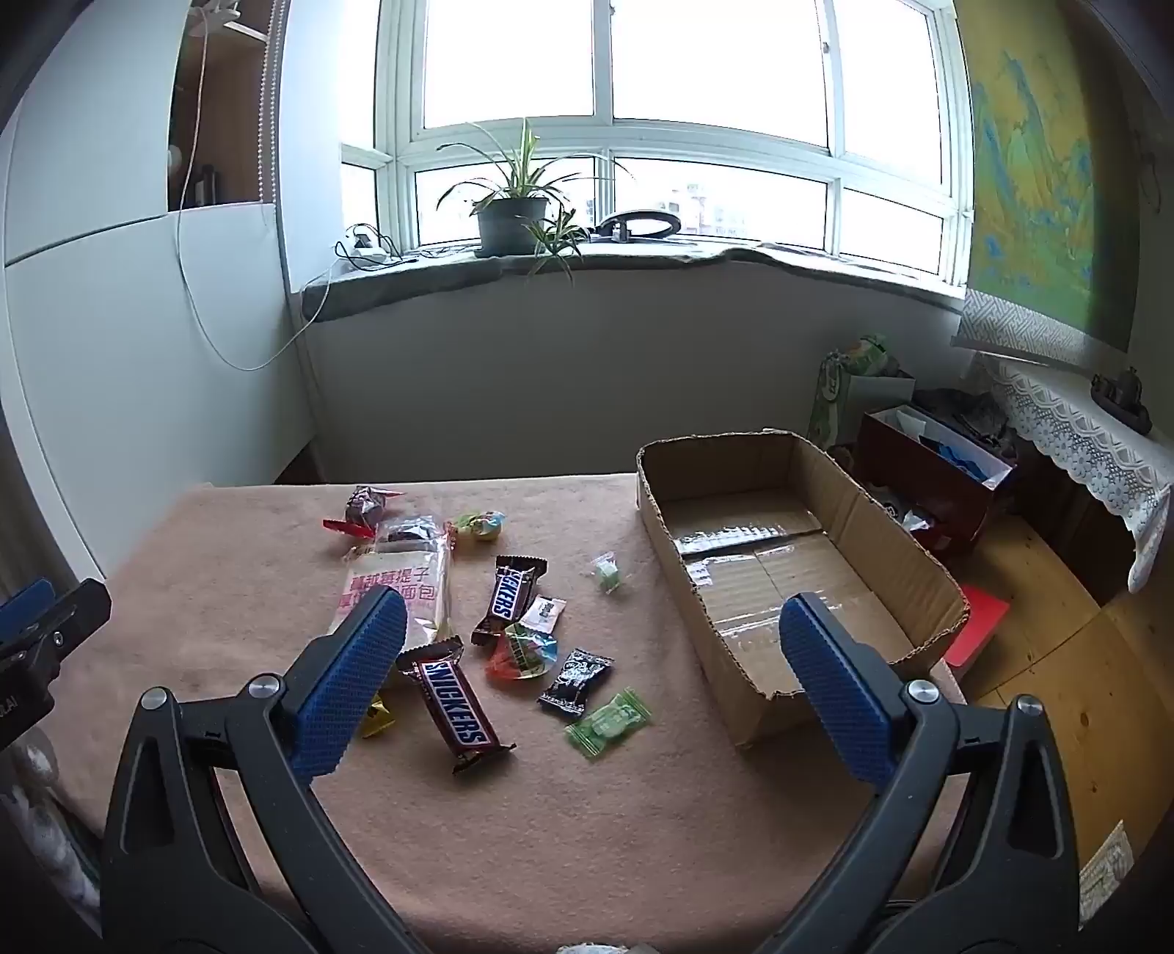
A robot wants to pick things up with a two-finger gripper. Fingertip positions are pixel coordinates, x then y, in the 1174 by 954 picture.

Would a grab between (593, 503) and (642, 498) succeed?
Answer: No

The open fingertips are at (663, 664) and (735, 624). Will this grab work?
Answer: Yes

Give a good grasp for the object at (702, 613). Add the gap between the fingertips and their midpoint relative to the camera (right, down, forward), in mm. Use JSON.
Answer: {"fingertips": [[681, 667], [729, 641]], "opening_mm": 35, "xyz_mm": [66, 107, 232]}

